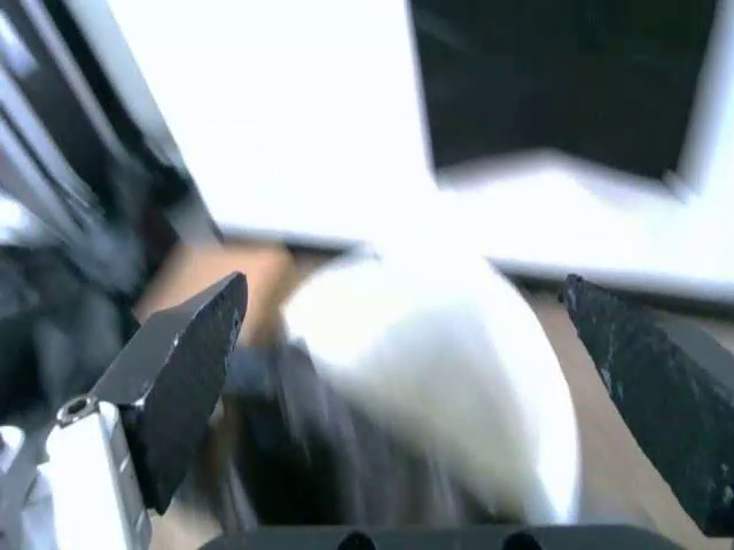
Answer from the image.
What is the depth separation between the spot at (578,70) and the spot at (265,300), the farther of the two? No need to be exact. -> Around 385 millimetres, I think.
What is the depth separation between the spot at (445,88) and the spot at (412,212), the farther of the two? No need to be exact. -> Around 170 millimetres, I think.
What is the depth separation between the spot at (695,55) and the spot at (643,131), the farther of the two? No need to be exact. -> Around 50 millimetres, I think.
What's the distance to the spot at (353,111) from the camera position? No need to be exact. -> 579 millimetres, roughly.
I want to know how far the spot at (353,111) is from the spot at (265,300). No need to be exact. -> approx 349 millimetres
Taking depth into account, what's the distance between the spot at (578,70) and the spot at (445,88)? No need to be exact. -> Roughly 143 millimetres in a straight line.
